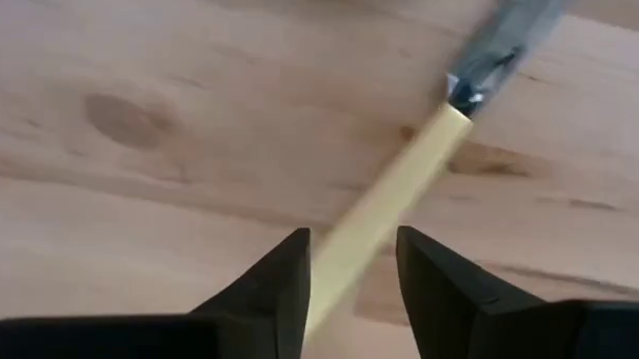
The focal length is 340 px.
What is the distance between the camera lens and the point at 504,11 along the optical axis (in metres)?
0.105

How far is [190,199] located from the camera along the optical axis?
0.136 metres

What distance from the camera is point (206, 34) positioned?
0.366 feet

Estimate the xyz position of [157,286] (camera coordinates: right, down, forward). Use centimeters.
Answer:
(-7.3, 4.9, 15.3)

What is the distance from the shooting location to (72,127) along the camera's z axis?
0.413 feet

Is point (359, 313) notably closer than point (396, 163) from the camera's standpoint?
No

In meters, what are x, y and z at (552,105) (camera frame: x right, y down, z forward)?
(0.079, -0.025, 0.116)

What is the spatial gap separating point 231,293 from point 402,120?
83mm

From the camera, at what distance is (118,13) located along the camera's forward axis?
11.0 centimetres

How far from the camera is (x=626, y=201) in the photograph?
12.8cm

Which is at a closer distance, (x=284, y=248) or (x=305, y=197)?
(x=284, y=248)

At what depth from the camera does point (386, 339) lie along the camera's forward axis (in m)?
0.160

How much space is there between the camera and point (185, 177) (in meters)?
0.132

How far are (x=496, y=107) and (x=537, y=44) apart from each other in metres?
0.022

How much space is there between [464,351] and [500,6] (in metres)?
0.099

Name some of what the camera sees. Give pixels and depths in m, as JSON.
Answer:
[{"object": "knife", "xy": [398, 198], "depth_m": 0.132}]

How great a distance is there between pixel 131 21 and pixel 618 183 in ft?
0.594

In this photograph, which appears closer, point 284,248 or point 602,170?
point 284,248
